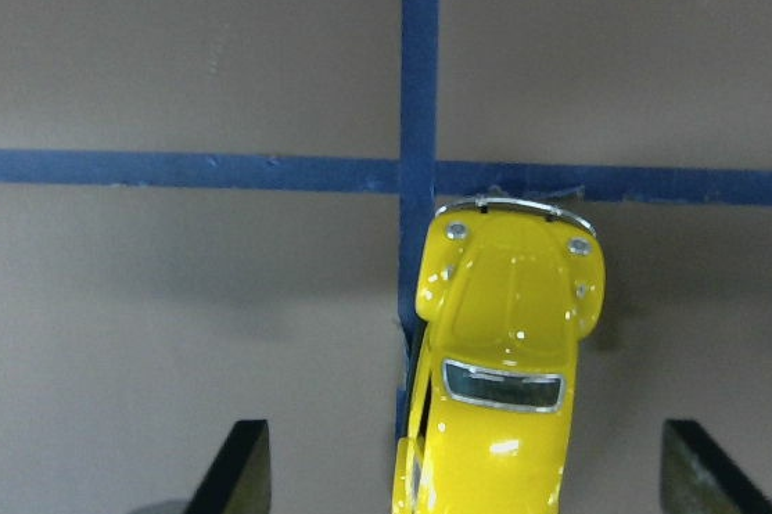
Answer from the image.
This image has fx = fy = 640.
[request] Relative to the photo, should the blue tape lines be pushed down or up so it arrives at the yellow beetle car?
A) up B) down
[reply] B
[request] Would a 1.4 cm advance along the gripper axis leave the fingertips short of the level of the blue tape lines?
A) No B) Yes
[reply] B
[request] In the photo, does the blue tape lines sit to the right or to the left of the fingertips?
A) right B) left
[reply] B
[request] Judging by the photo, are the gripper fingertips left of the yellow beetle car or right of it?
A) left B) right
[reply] A
